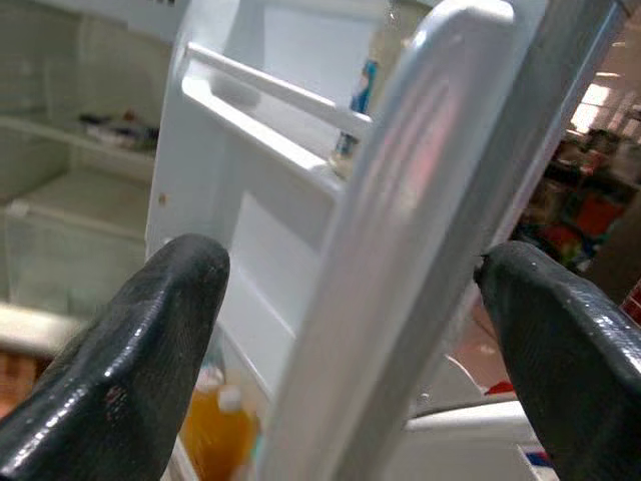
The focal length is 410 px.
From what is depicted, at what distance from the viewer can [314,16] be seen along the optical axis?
0.342 m

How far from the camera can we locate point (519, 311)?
0.084m

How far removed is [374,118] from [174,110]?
325mm

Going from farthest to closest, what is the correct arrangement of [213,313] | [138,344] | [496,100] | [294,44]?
[294,44] → [496,100] → [213,313] → [138,344]

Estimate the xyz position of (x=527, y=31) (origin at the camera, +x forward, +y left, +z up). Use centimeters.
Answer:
(19.6, -10.1, 10.0)

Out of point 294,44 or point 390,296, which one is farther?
point 294,44

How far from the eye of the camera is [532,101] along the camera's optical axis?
0.670 ft

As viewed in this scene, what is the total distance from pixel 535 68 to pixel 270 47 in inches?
10.66

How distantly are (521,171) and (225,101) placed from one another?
29.4cm

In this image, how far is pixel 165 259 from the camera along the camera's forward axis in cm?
8.2

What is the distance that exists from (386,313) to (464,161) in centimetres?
10.2

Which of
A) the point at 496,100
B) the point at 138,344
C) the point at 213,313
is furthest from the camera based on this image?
the point at 496,100

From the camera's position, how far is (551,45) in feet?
0.641

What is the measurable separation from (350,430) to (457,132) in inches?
8.52

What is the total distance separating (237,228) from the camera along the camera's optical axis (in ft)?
1.517

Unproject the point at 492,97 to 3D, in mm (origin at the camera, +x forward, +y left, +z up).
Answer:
(208, -88, 72)

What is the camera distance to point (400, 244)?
0.770 feet

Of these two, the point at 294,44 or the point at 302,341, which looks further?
the point at 294,44

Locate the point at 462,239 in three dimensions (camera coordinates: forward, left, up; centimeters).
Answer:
(23.4, -8.2, -0.2)

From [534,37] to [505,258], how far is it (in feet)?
0.523

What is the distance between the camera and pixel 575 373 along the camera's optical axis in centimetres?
6.7

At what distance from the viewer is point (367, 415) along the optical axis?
0.288 meters
